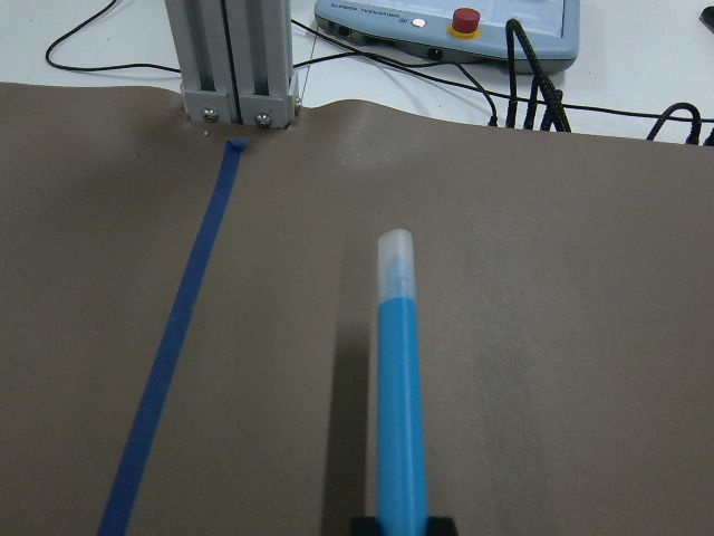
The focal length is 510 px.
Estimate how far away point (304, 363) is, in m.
0.23
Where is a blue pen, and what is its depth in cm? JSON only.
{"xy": [403, 514], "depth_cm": 15.8}
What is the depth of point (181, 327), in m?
0.24
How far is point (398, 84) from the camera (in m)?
0.56
